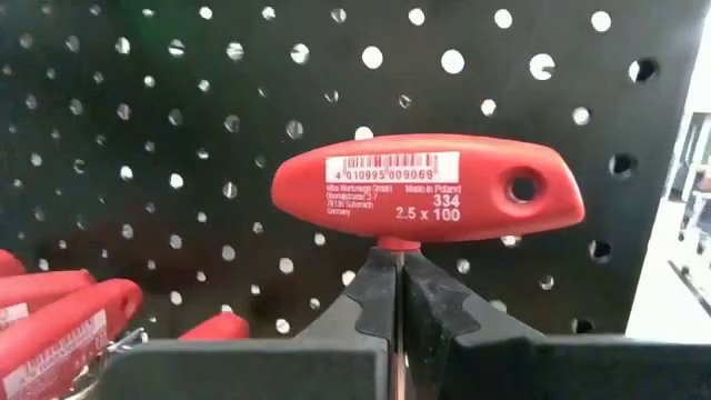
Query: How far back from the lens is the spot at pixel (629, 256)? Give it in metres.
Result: 0.102
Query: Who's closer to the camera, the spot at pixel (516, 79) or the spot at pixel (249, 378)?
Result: spot at pixel (249, 378)
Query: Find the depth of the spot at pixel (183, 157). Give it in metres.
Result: 0.140
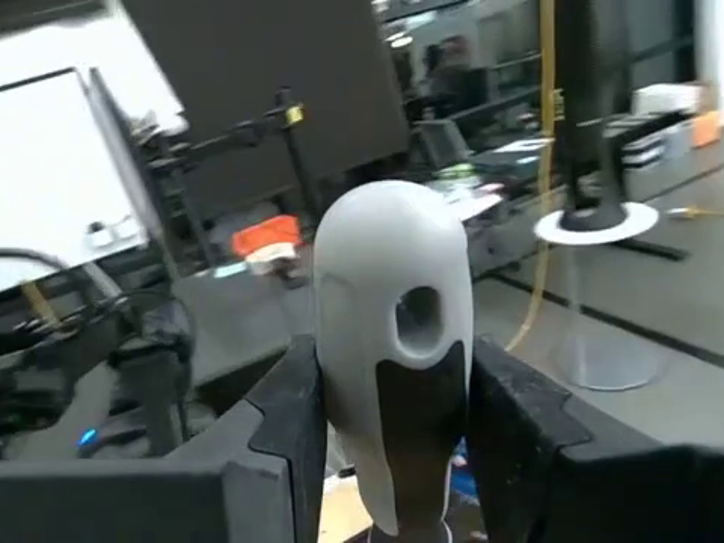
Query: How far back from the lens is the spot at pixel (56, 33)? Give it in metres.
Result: 2.520
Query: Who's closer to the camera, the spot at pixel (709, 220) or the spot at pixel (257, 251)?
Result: spot at pixel (257, 251)
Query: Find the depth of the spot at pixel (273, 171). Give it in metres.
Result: 3.213
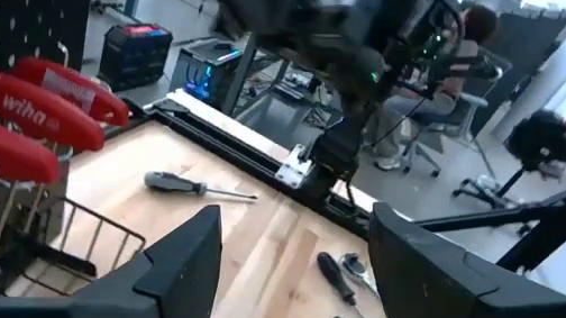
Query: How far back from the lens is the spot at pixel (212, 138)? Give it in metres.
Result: 0.758
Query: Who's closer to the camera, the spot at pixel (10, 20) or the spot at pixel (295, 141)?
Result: spot at pixel (10, 20)
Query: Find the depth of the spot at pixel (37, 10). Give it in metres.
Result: 0.235
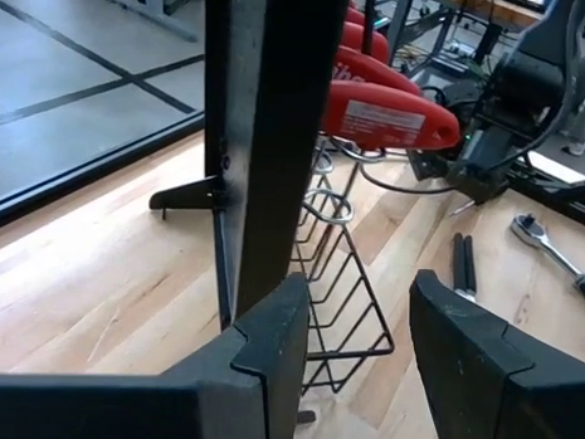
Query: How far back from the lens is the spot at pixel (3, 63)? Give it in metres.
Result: 2.175
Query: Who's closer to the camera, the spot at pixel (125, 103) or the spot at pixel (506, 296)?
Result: spot at pixel (506, 296)
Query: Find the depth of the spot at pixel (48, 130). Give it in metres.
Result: 1.855
